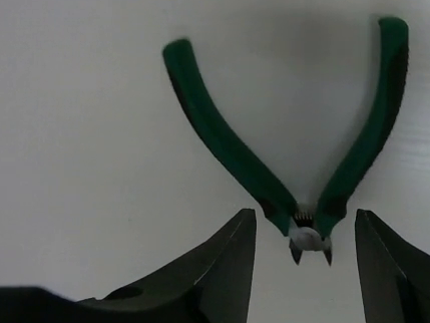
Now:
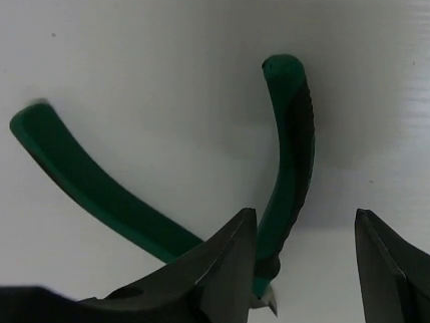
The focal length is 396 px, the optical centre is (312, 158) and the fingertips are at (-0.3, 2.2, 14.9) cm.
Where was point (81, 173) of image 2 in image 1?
[202, 103]
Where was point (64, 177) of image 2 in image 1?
[192, 102]
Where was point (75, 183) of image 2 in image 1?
[198, 109]
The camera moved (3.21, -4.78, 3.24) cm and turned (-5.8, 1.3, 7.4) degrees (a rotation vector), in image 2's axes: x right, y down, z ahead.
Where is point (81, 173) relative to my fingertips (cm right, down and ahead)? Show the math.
Same point in image 1: (202, 103)
Lens distortion: small
Corrected for the turn = (202, 103) rotated by (5.8, -1.3, -7.4) degrees = (181, 77)
Shift in x = 181 − 81 = 100 px
Pixels from centre = 181 − 312 = -131 px
Depth = (focal length × move right − pixels from centre × move ahead) / shift = (396 × 3.21 − (-131) × 3.24) / 100 = (1271.16 − (-424.44)) / 100 = 1695.6 / 100 = 17.0 cm
Right of the camera = (x − centre x) × depth / focal length = (81 − 312) × 17.0 / 396 = -9.9 cm
Down from the camera = (y − centre y) × depth / focal length = (173 − 158) × 17.0 / 396 = 0.6 cm
From the fingertips = (right, down, depth) − fingertips = (-9.9, 0.6, 17.0) − (-0.3, 2.2, 14.9) = (-9.6, -1.6, 2.1) cm
Would closing now pinch that exact spot? no
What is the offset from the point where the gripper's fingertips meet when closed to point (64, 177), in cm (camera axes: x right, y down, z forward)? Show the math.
Same point in image 1: (192, 102)
Lens distortion: small
Corrected for the turn = (192, 102) rotated by (5.8, -1.3, -7.4) degrees = (171, 77)
Shift in x = 171 − 64 = 107 px
Pixels from centre = 171 − 312 = -141 px
Depth = (focal length × move right − pixels from centre × move ahead) / shift = (396 × 3.21 − (-141) × 3.24) / 107 = (1271.16 − (-456.84)) / 107 = 1728 / 107 = 16.1 cm
Right of the camera ≈ -10.2 cm
Down from the camera ≈ 0.8 cm
From the fingertips = (right, down, depth) − fingertips = (-10.2, 0.8, 16.1) − (-0.3, 2.2, 14.9) = (-9.9, -1.4, 1.2) cm
Would closing now pinch that exact spot? no
